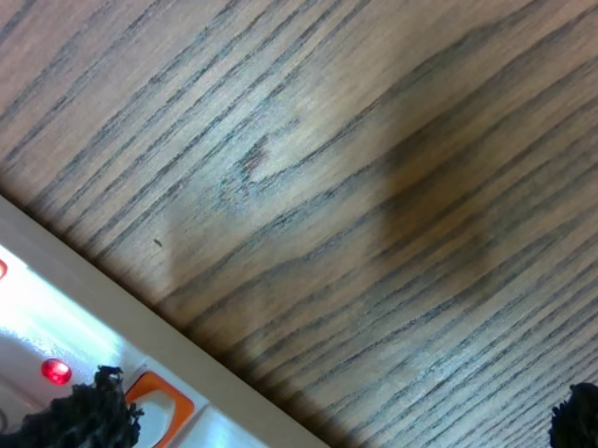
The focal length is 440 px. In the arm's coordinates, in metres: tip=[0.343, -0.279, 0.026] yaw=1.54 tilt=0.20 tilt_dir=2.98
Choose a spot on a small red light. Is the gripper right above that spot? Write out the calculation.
Small red light: at (53, 368)
Going straight down, the gripper lands at: (350, 340)
Offset right in the image: about -0.068 m
Offset up in the image: about 0.004 m
Image right, in the arm's axes = (cos(yaw), sin(yaw)) = (cos(1.54), sin(1.54)) = (0.031, 1.000)
Image up, in the arm's axes = (-sin(yaw), cos(yaw)) = (-1.000, 0.031)
Move = offset right * image right + offset up * image up = -0.068 * (0.031, 1.000) + 0.004 * (-1.000, 0.031) = (-0.006, -0.068) m
New position = tip + move = (0.343, -0.279) + (-0.006, -0.068) = (0.337, -0.347) m
Length of the move = sqrt((-0.006)^2 + (-0.068)^2) = 0.068 m
Lined up (within 0.02 m)? 0.068 >= 0.02, so no
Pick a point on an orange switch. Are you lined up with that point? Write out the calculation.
Orange switch: at (150, 386)
Going straight down, the gripper lands at: (350, 340)
Offset right in the image: about -0.048 m
Offset up in the image: about -0.003 m
Image right, in the arm's axes = (cos(yaw), sin(yaw)) = (cos(1.54), sin(1.54)) = (0.031, 1.000)
Image up, in the arm's axes = (-sin(yaw), cos(yaw)) = (-1.000, 0.031)
Move = offset right * image right + offset up * image up = -0.048 * (0.031, 1.000) + (-0.003) * (-1.000, 0.031) = (0.002, -0.048) m
New position = tip + move = (0.343, -0.279) + (0.002, -0.048) = (0.345, -0.327) m
Length of the move = sqrt(0.002^2 + (-0.048)^2) = 0.048 m
Lined up (within 0.02 m)? 0.048 >= 0.02, so no
